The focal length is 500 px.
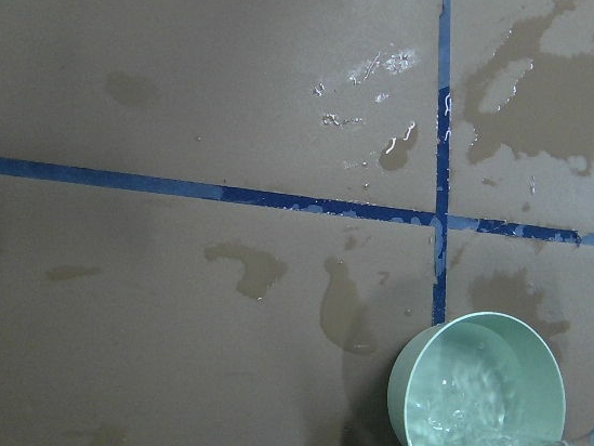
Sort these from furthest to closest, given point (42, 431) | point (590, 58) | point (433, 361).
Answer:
point (590, 58), point (433, 361), point (42, 431)

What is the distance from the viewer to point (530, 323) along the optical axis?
1.252 feet

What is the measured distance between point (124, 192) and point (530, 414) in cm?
30.7

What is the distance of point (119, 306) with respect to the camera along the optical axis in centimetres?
29.6

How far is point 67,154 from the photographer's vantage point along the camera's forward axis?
0.30 metres

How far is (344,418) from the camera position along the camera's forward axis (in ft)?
1.08

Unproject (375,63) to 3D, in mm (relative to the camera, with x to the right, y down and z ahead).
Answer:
(57, -115, 368)

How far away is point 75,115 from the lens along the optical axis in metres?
0.30

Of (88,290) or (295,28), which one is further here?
(295,28)

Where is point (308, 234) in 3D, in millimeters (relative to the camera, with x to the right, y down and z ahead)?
(8, 8, 337)

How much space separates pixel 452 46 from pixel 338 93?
107 mm

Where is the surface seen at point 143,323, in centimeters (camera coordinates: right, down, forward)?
(-9.2, 6.0, 29.8)

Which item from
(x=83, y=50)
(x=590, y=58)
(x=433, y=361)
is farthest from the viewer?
(x=590, y=58)

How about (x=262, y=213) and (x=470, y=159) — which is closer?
(x=262, y=213)

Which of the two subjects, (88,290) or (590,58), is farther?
(590,58)

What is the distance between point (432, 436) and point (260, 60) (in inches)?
10.99

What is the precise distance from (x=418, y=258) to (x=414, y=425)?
0.11 m

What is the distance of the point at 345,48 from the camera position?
0.36 metres

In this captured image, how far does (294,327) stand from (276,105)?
0.15 meters

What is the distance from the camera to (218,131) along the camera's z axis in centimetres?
32.6

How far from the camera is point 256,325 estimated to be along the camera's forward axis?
31.9 cm

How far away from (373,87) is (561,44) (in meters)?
0.18

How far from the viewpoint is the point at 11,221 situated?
0.931 ft
